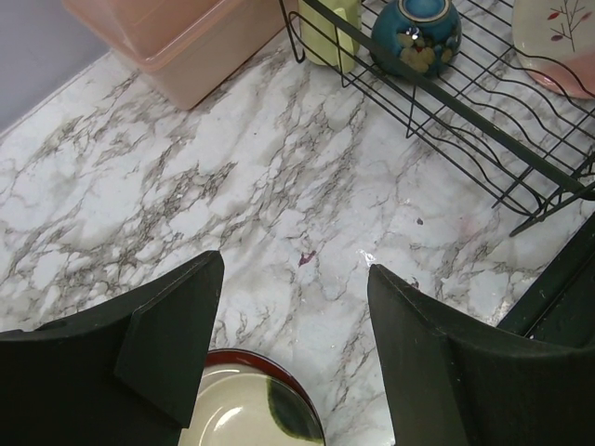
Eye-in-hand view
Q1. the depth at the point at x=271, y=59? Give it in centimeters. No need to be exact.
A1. 56 cm

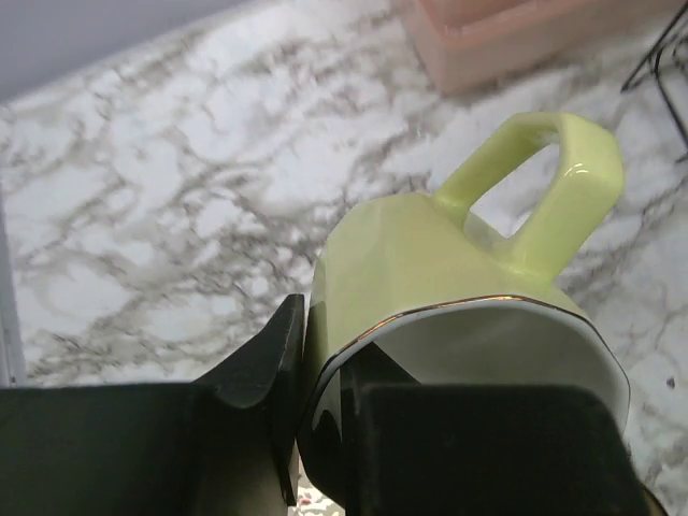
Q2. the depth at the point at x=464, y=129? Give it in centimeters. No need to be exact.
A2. 47 cm

